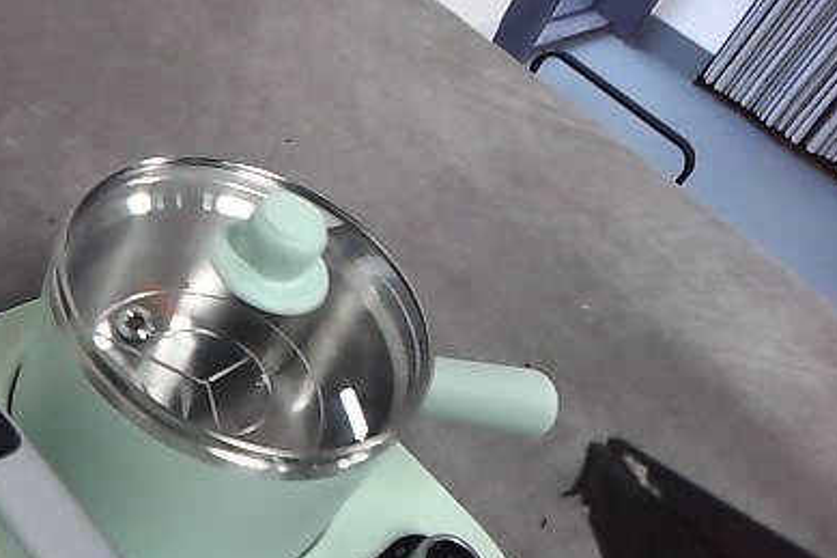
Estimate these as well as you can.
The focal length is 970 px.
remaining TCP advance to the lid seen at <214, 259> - 23.5 cm
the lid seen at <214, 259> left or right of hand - Left
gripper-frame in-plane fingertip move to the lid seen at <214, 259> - Left by 2.6 cm, down by 6.4 cm
